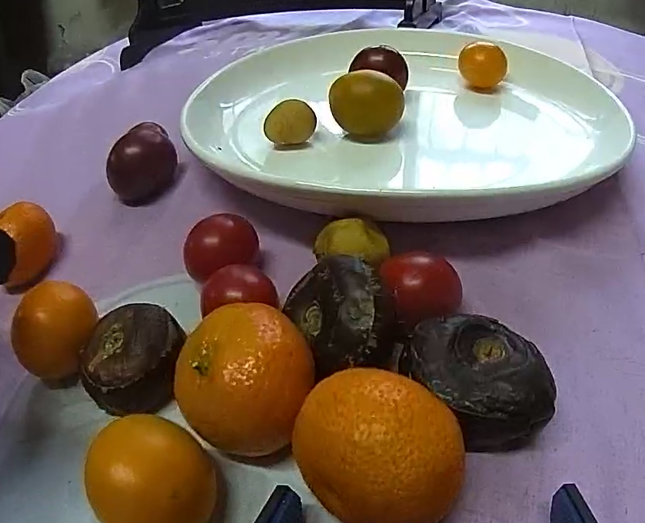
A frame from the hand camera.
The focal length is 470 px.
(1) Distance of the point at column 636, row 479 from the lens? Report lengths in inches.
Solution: 4.2 inches
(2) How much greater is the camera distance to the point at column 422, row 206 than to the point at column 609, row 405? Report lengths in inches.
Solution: 1.7 inches
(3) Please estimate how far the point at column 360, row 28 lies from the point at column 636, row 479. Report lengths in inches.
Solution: 19.0 inches
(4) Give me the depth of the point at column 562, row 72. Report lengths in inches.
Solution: 11.3 inches
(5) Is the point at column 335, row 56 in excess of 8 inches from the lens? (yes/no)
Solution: yes
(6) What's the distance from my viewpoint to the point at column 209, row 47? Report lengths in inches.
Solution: 18.6 inches
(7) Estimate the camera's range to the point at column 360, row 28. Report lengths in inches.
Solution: 18.3 inches
